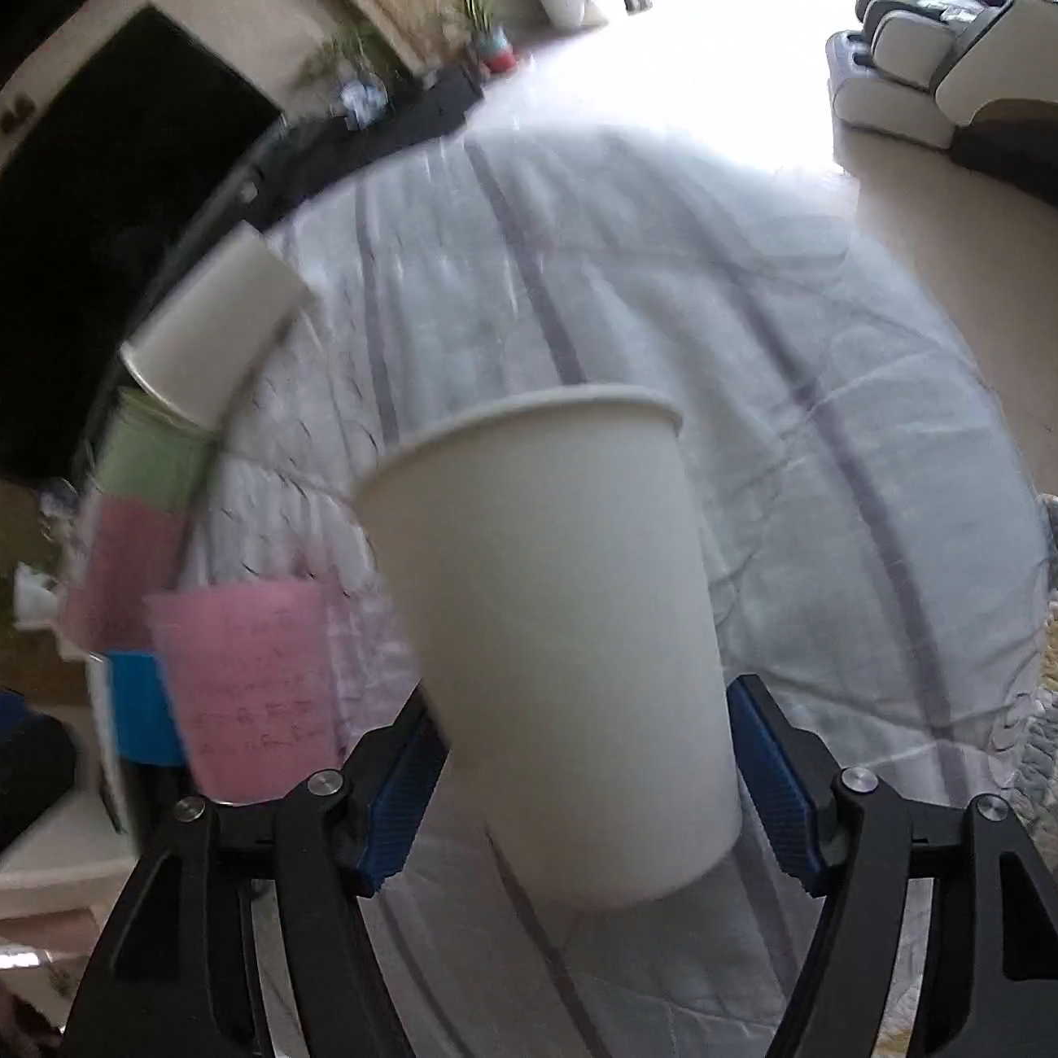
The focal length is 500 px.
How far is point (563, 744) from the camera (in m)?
0.090
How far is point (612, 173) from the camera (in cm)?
17.3
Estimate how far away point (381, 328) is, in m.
0.195
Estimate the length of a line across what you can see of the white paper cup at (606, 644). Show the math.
True size ≈ 6.3 cm
Edge pixels: (422, 675), (713, 627)
Size in pixels = sqrt((713 - 422)^2 + (675 - 627)^2) = 295 px
